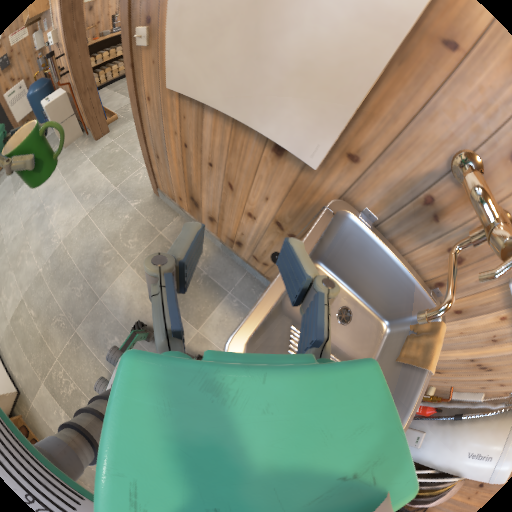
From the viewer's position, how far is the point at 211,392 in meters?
0.034

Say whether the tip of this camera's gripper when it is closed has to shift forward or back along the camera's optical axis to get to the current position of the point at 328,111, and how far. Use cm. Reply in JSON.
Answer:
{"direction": "forward", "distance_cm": 17.7}

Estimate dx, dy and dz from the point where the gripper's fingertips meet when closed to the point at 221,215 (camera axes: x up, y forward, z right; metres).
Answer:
(0.194, 0.836, -0.159)

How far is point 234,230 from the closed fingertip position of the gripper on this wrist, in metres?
0.885

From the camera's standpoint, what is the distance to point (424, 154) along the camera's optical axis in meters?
0.255

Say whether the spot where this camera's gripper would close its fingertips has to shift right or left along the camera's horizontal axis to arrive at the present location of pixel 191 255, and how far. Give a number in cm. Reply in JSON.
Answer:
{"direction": "left", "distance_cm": 2.4}

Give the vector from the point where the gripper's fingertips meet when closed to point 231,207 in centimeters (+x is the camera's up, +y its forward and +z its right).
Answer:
(20.6, 72.3, -9.7)

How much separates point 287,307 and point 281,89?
1.780 ft

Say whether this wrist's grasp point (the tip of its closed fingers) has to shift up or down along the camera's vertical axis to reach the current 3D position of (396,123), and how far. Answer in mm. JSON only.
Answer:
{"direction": "up", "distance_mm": 239}

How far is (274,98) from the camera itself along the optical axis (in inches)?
13.54

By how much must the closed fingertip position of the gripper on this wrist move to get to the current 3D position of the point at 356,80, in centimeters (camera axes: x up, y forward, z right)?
(29.4, 9.6, 17.8)

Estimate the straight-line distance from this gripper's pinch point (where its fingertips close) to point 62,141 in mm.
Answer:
365

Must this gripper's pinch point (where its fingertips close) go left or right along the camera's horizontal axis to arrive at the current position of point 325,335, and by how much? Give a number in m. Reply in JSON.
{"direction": "right", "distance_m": 0.035}

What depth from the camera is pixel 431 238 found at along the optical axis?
1.183 ft

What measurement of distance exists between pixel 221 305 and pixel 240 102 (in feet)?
3.407

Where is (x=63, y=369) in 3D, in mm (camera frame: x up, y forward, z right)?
(-749, 756, -1270)

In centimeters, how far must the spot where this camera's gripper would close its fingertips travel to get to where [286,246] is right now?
2.8

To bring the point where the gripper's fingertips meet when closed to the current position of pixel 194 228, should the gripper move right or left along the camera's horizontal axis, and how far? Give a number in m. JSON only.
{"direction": "left", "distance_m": 0.028}

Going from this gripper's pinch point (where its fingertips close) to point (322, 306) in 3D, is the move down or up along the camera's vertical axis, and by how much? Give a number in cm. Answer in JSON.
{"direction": "down", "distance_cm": 2.4}

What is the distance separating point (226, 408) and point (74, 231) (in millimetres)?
1709
